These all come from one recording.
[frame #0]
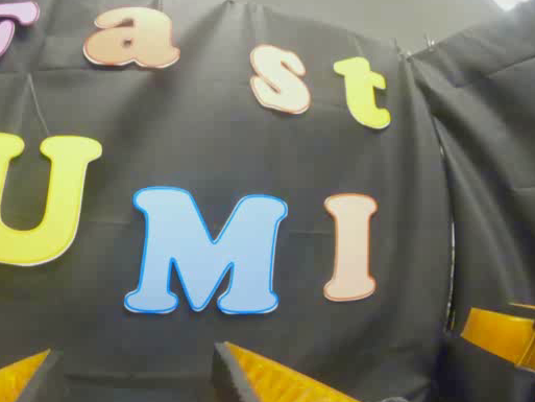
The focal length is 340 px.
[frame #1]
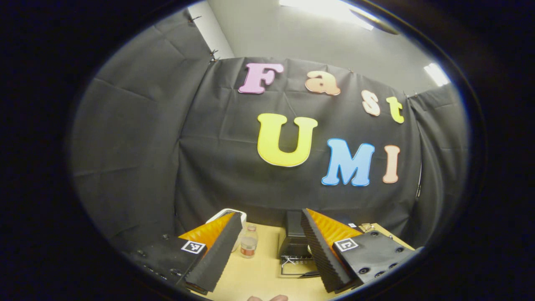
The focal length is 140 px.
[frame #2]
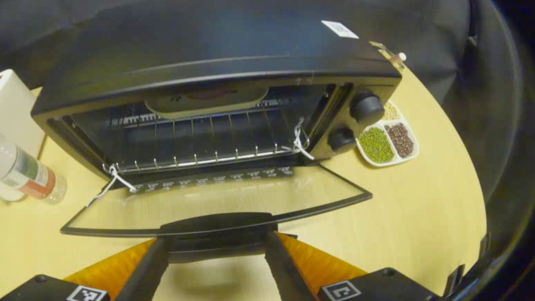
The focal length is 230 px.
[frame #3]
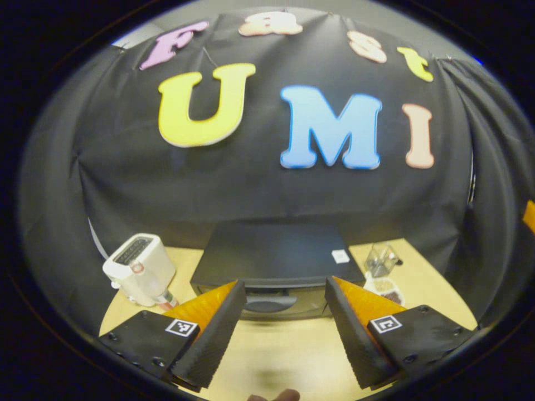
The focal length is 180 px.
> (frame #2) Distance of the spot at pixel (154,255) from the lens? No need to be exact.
Around 0.11 meters
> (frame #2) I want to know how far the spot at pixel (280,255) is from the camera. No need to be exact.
Around 0.12 meters
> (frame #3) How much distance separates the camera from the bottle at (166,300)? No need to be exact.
Around 0.33 meters
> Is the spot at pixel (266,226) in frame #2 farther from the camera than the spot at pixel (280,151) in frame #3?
Nope
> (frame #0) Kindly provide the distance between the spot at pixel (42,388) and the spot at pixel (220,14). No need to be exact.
Around 1.10 meters
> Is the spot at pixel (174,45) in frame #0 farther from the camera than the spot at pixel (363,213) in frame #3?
Yep
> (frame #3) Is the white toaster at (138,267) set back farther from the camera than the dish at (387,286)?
Nope
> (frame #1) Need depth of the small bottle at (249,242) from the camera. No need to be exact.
Around 0.39 meters
